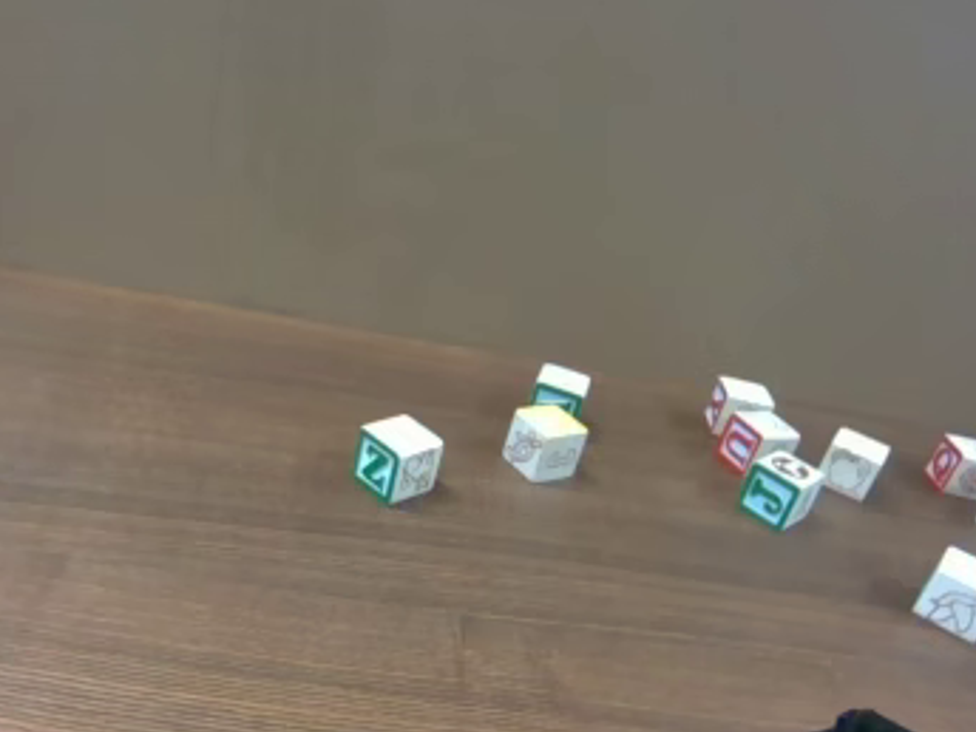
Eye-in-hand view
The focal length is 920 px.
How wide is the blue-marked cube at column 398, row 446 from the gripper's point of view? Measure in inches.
1.7 in
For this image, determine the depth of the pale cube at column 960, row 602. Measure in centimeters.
44.4 cm
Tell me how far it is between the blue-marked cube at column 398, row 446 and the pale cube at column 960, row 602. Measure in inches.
11.2 in
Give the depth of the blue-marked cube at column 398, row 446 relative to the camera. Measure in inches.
17.5 in
